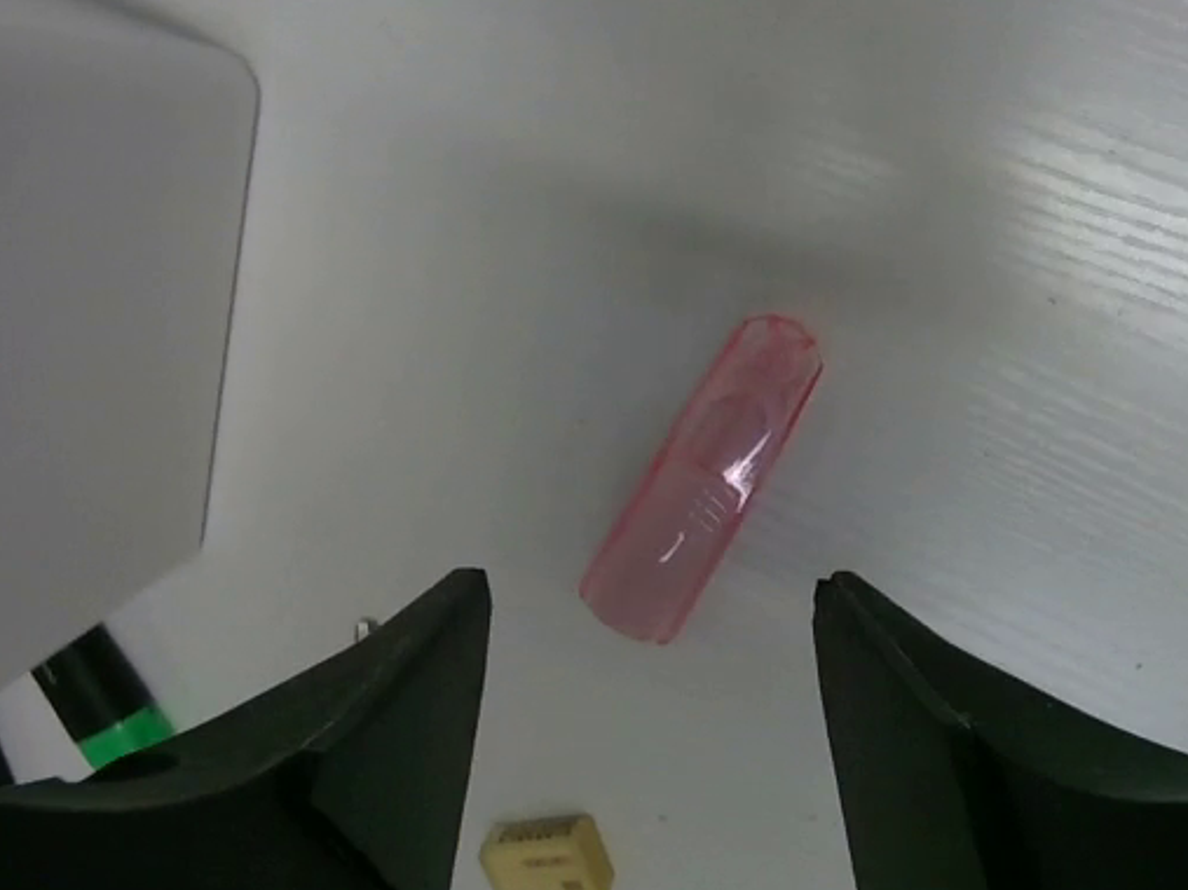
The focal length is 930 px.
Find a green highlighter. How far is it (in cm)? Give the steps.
Location: (90, 682)
Endpoints: (66, 725), (138, 677)
Span in the image = sqrt((138 - 66)**2 + (725 - 677)**2) = 87 px
Actual span ~ 2.6 cm
Depth = focal length * actual span / span in the image = 930 * 2.6 / 87 = 27.8 cm
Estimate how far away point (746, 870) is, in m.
0.250
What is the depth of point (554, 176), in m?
0.202
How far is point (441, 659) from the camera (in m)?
0.114
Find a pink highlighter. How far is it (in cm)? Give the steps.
Location: (652, 567)
Endpoints: (660, 450), (748, 500)
Span in the image = sqrt((748 - 660)**2 + (500 - 450)**2) = 101 px
Actual span ~ 2.3 cm
Depth = focal length * actual span / span in the image = 930 * 2.3 / 101 = 21.2 cm
